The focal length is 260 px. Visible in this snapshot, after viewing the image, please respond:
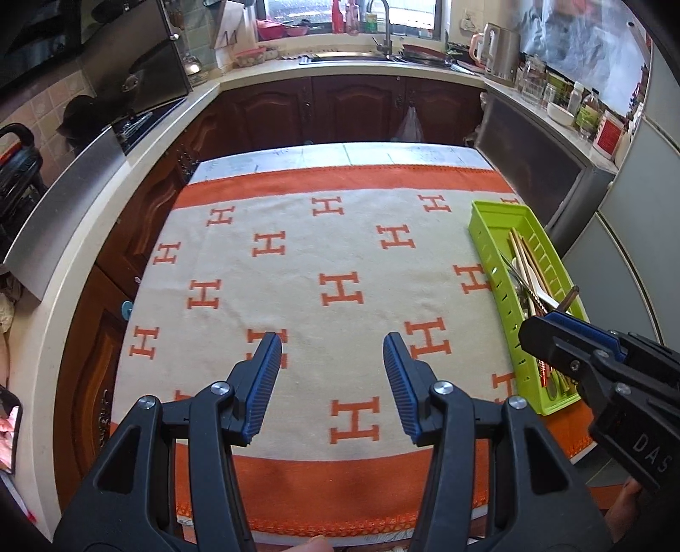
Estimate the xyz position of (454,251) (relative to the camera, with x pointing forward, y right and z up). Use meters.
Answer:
(0.337, 0.168, 0.021)

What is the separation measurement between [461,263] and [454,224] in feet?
0.25

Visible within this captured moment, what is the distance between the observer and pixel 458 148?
534 millimetres

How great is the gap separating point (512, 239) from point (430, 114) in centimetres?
85.3

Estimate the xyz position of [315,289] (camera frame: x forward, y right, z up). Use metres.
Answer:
(0.309, -0.021, -0.027)

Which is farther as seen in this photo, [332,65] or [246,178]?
[332,65]

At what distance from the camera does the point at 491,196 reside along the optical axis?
16.25 inches

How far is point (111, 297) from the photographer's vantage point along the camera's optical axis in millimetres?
324

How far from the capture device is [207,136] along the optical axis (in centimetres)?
72.6

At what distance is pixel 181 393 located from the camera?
9.02 inches

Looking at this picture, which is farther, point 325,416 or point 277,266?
point 277,266

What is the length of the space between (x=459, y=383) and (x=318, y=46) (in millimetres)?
1548

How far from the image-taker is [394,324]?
27.7cm

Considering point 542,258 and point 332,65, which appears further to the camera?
point 332,65

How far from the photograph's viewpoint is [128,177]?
349 millimetres

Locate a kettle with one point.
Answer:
[500, 51]

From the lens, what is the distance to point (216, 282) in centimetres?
31.8

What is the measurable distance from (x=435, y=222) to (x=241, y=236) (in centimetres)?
29.0
